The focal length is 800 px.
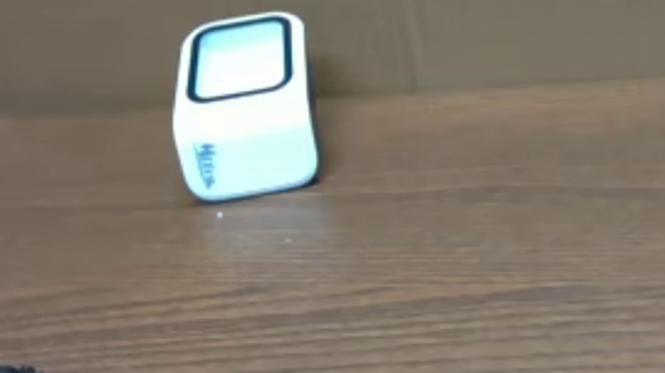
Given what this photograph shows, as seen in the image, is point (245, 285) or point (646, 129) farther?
point (646, 129)

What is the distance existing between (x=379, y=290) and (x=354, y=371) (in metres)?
0.062

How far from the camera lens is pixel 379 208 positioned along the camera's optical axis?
20.57 inches

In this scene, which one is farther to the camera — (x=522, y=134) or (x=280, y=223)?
(x=522, y=134)

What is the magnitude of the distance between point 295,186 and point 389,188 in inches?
2.73

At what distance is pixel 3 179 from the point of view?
2.261 ft

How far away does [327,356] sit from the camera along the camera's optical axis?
408 mm

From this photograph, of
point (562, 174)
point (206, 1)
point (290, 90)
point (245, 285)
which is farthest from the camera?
point (206, 1)

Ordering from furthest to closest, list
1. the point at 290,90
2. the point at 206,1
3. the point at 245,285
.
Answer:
the point at 206,1
the point at 290,90
the point at 245,285

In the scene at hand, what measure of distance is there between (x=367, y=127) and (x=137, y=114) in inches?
9.40

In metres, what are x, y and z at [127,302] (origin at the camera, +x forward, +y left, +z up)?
(0.490, 0.116, -0.066)

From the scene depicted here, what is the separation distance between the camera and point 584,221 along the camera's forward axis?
0.458 meters

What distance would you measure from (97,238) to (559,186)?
0.309 metres

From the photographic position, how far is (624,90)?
0.600m

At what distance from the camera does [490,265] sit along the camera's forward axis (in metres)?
0.442

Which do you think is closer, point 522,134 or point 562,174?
point 562,174

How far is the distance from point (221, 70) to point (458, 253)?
0.229 m

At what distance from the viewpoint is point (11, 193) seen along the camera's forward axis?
0.661 metres

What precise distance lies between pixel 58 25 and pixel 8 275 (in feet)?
0.989

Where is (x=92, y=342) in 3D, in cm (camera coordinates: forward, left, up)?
(46.4, 12.8, -8.4)

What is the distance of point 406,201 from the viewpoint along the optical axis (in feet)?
1.711

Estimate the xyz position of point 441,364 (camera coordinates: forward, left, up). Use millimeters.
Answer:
(383, -53, -84)

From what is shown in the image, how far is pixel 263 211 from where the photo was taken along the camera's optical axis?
0.552m
